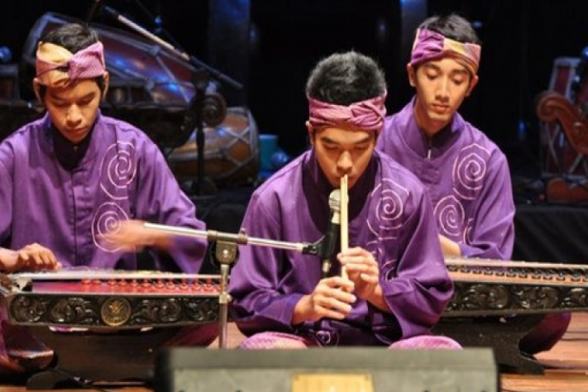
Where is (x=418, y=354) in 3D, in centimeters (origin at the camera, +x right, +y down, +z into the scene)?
(21, 27, 516)

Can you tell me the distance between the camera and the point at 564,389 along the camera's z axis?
960cm

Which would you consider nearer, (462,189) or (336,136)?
(336,136)

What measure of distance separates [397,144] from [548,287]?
1044mm

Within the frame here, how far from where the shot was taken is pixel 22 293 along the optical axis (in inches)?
351

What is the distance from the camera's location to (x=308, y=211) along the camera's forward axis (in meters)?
8.03

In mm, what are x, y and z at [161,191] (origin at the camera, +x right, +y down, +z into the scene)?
(-435, -15, 9828)

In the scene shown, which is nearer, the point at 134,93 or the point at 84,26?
the point at 84,26

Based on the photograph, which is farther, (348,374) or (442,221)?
(442,221)

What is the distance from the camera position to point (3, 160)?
9.70 m

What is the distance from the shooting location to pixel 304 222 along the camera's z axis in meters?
8.03

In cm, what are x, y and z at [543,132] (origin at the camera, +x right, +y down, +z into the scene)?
(127, -32, 1521)

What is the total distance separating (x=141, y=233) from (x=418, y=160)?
192cm

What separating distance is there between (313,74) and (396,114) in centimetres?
311

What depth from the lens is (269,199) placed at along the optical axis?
8.03 meters

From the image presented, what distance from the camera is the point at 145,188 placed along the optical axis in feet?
32.4

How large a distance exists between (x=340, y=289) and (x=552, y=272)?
122 inches

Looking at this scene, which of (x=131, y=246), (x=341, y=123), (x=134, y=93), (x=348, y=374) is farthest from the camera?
(x=134, y=93)

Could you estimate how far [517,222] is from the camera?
1306 cm

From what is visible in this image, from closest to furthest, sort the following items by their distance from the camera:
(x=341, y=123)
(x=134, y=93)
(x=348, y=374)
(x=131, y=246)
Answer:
(x=348, y=374)
(x=341, y=123)
(x=131, y=246)
(x=134, y=93)

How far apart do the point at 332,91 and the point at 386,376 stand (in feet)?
9.03

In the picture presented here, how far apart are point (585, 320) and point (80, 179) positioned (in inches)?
150

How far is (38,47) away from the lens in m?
9.73
